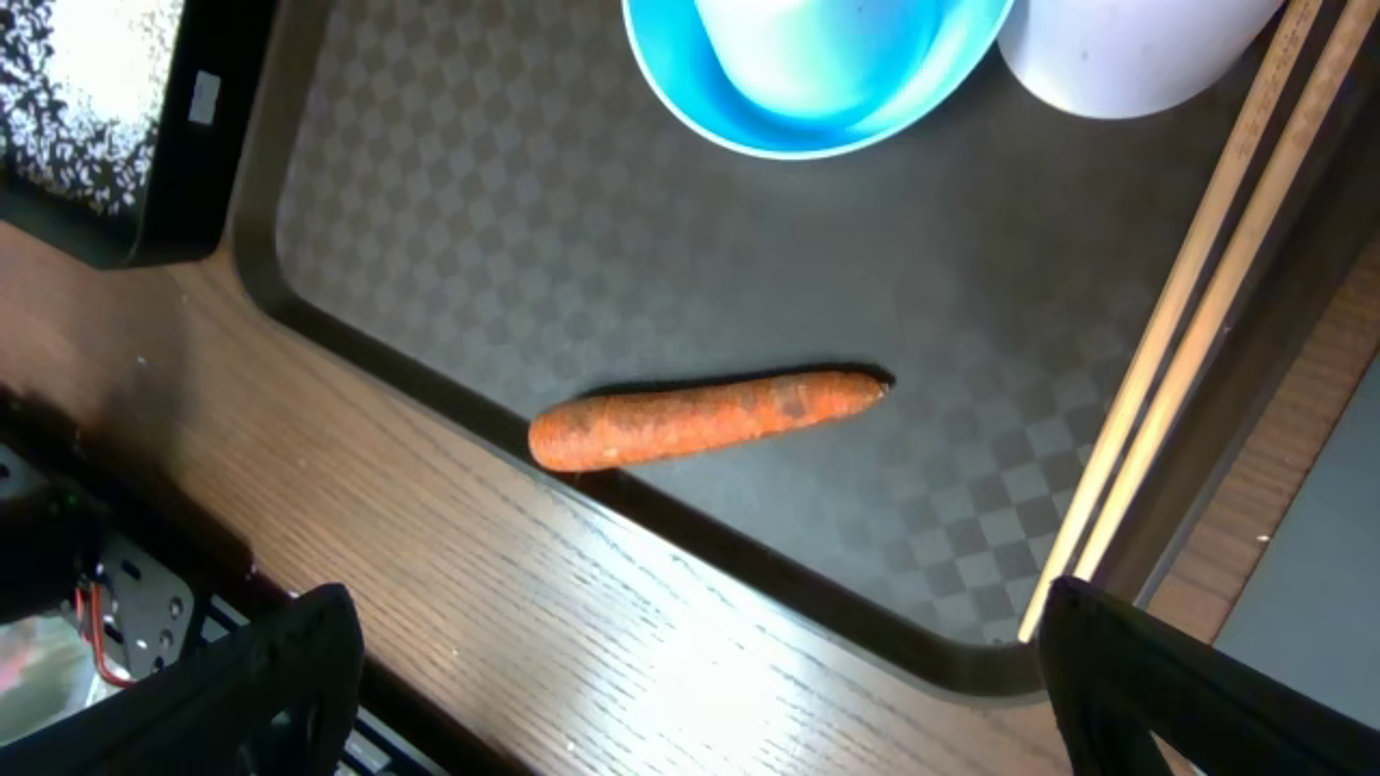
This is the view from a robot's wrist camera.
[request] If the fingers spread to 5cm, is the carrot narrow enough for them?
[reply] yes
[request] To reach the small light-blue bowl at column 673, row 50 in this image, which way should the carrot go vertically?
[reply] up
